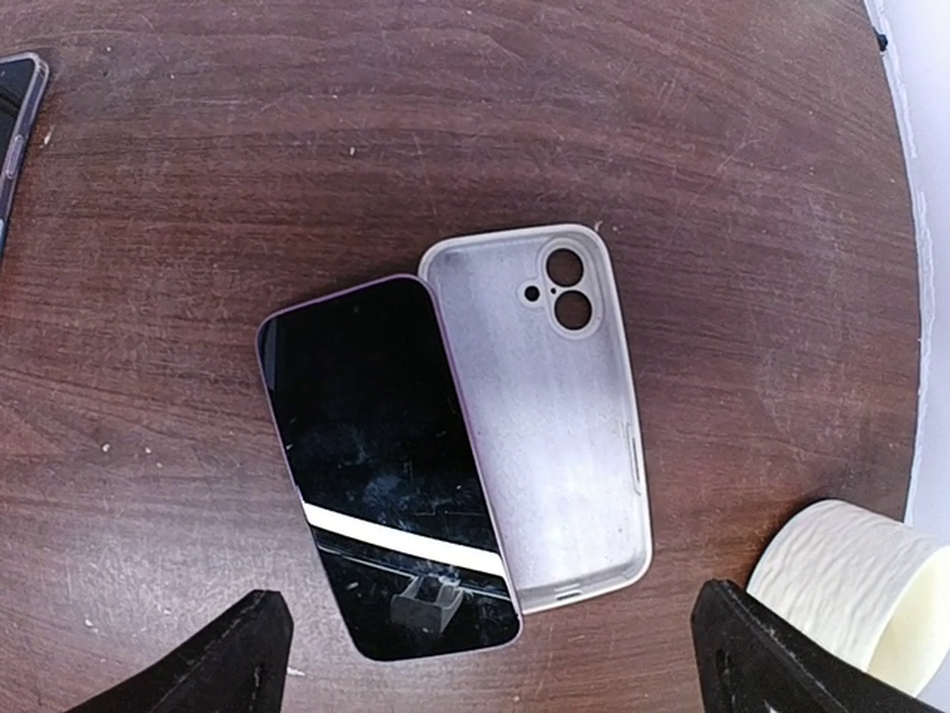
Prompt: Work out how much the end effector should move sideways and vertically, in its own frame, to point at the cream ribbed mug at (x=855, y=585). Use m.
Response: Right 0.157 m and down 0.066 m

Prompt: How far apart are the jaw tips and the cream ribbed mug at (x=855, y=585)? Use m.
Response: About 0.175 m

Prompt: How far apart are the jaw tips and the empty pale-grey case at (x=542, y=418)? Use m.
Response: About 0.109 m

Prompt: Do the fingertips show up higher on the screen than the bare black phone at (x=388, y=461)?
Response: No

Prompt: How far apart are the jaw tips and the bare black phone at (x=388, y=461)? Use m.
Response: About 0.090 m

